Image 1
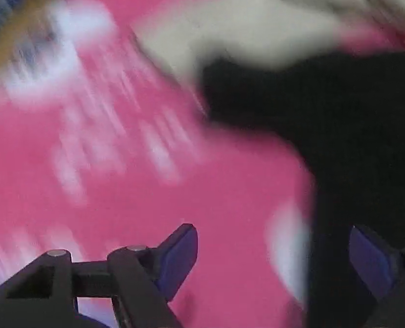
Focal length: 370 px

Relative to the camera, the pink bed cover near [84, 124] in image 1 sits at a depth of 370 mm.
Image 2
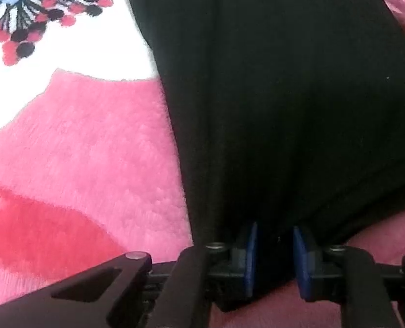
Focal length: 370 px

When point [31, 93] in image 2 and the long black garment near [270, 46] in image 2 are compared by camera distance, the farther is the long black garment near [270, 46] in image 2.
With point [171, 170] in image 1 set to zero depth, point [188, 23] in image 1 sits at 77 mm.
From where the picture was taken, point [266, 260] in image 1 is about 292 mm away.
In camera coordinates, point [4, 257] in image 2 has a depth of 118 mm.
